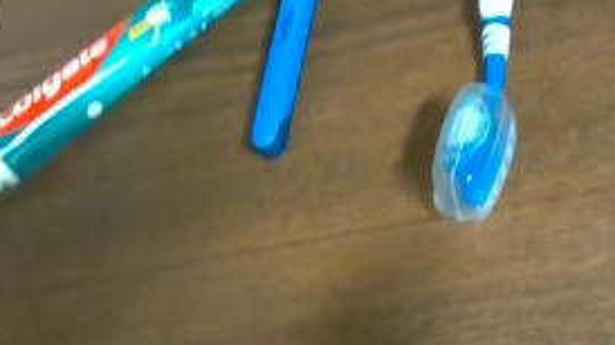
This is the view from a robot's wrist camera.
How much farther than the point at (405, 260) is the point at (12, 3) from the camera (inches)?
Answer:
That's about 3.9 inches.
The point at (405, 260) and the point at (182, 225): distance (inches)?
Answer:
About 2.9 inches apart.
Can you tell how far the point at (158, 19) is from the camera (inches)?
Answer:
Roughly 10.5 inches from the viewpoint.
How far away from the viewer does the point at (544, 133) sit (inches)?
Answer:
8.8 inches.
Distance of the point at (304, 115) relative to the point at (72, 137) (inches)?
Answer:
About 3.2 inches apart.
